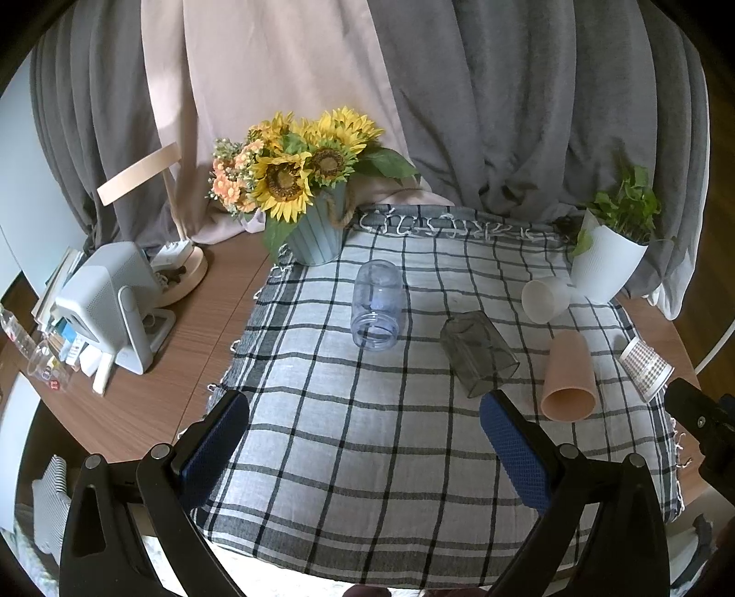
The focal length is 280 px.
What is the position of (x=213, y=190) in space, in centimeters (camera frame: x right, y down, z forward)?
(-20.7, -16.7, 32.4)

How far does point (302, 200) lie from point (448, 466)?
0.360 meters

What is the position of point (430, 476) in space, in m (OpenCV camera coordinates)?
(0.071, 0.176, 0.259)

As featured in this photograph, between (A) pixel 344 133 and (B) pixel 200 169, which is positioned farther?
(B) pixel 200 169

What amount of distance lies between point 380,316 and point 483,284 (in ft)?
0.715

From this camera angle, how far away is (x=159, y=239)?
0.633 metres

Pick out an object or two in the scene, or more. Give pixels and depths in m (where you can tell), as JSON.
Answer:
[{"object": "clear bluish cup", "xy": [377, 306]}, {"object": "white cup", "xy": [545, 299], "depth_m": 0.360}, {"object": "tan cup", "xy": [570, 381], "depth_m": 0.245}, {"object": "checked cloth", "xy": [368, 459], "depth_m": 0.278}, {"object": "sunflower pot", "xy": [317, 230], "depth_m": 0.452}, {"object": "white plant pot", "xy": [607, 262]}]

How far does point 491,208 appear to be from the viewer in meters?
0.530

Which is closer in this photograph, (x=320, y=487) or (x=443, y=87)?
(x=320, y=487)

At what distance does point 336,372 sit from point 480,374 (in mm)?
179

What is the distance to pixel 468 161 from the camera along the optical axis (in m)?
0.447

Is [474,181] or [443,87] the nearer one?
[443,87]

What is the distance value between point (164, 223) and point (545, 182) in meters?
0.927

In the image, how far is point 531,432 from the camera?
73 millimetres

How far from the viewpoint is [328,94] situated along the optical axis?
39.7cm

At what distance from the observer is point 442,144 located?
17.81 inches

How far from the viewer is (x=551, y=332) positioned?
1.226ft

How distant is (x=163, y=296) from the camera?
45.7 cm
